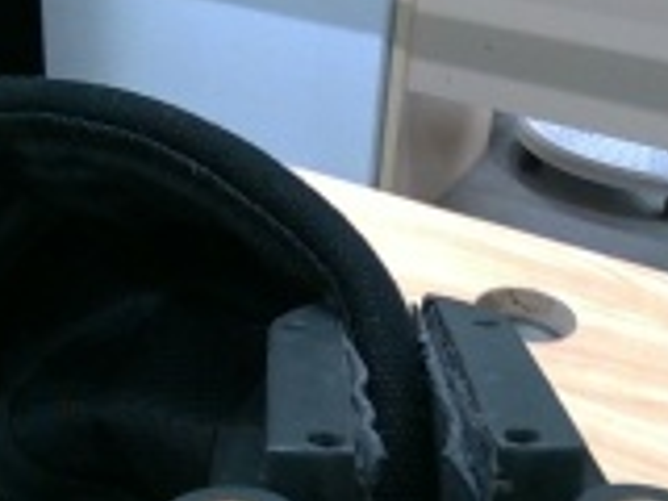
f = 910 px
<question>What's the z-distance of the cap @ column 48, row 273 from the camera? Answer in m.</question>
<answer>0.179 m.</answer>
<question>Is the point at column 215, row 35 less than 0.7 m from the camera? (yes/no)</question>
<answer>No.</answer>
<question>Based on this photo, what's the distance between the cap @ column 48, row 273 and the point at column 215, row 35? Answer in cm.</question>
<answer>146.3 cm.</answer>
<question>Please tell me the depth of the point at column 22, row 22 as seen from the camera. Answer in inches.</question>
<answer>58.0 in.</answer>
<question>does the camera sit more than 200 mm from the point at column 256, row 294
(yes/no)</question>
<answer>No.</answer>
